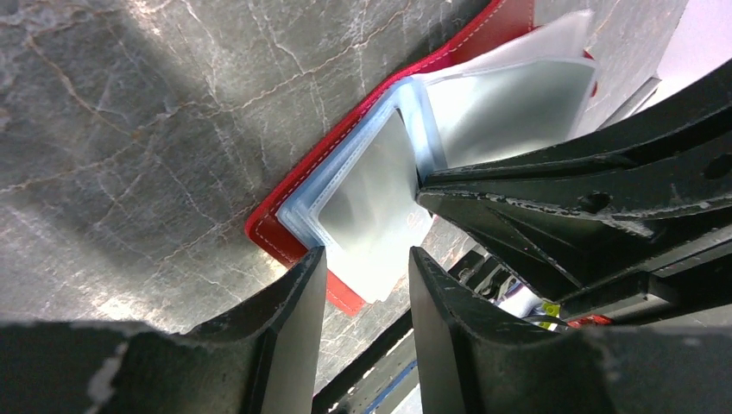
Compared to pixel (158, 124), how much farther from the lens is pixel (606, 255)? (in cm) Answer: 5.0 cm
